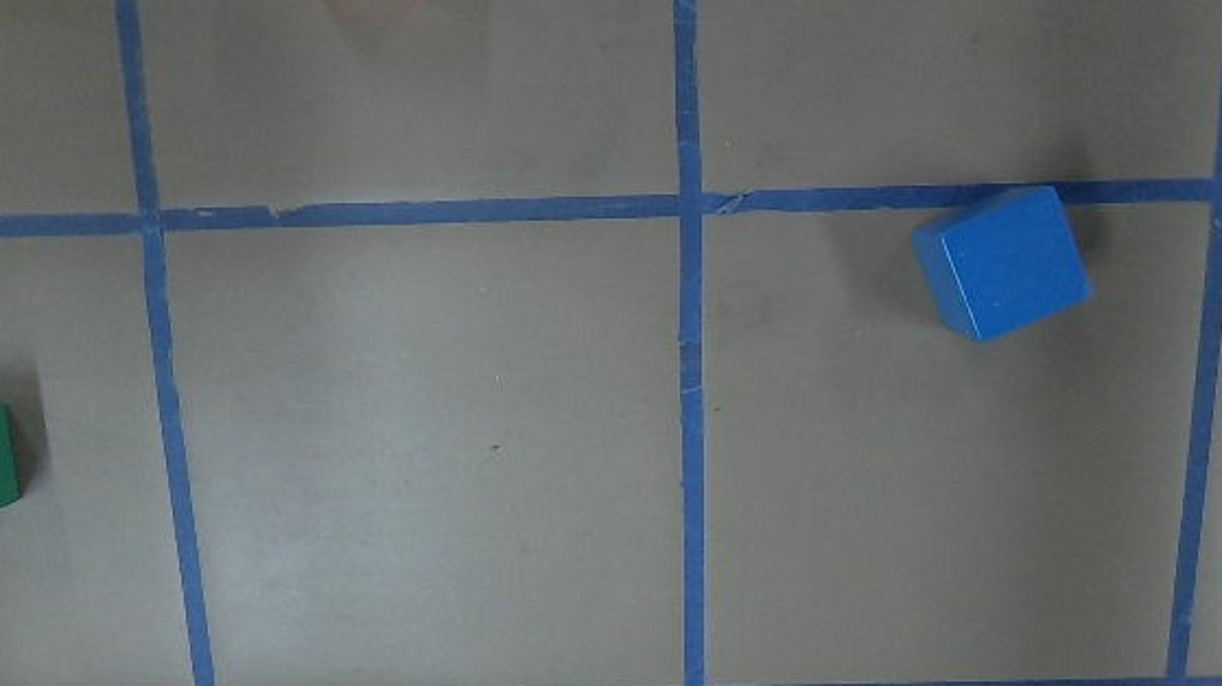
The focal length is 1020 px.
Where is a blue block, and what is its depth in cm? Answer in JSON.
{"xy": [1004, 265], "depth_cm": 40.9}
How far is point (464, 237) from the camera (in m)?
0.461
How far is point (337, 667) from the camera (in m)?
0.507
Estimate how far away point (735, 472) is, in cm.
48.3
